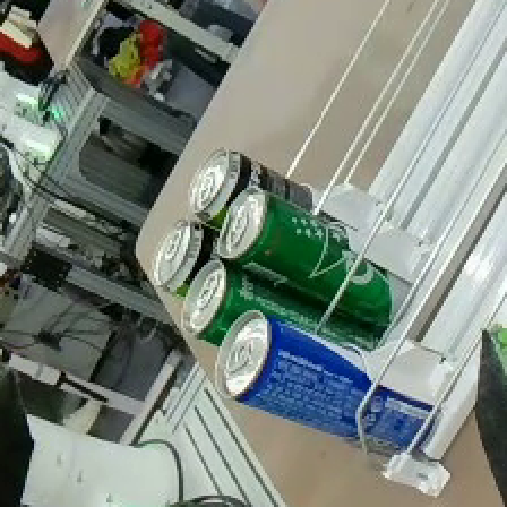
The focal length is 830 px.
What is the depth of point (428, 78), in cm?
68.7
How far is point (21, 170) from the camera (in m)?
2.629
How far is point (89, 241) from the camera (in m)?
2.954
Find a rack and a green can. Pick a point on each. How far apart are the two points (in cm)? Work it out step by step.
Rack: pixel (462, 207), depth ≈ 56.6 cm
Green can: pixel (272, 236), depth ≈ 50.1 cm
Difference across the image ≈ 13.2 cm
Depth difference = 56.6 - 50.1 = 6.5 cm
Straight-line distance = √(difference across the image² + depth difference²) = √(13.2² + 6.5²) = 14.7 cm
